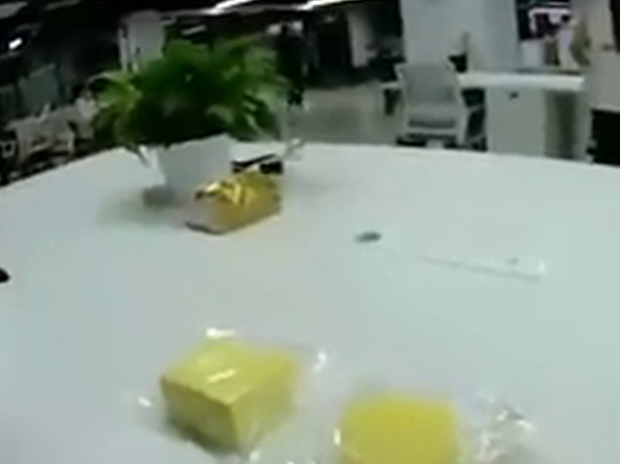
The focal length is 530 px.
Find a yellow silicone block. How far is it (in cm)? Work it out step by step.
Location: (396, 440)
Edges: (338, 452), (459, 452)
Size in the image = 459 - 338 = 121 px
Physical size ≈ 7.4 cm
Distance = focal length × physical size / size in the image = 530 × 7.4 / 121 = 32.4 cm
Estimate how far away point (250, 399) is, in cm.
38.9
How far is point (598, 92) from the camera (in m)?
2.384
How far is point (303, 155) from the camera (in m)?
1.402
